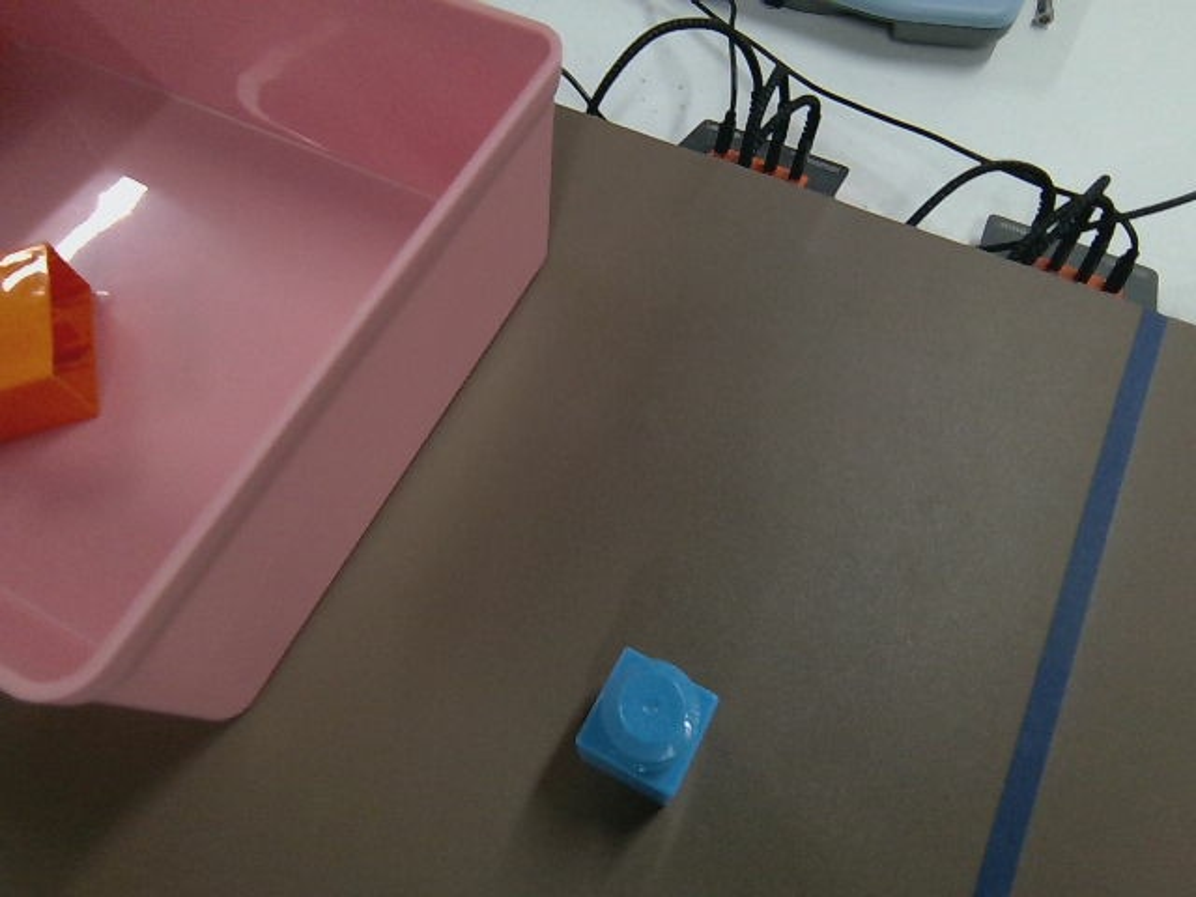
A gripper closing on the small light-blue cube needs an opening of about 0.03 metres.
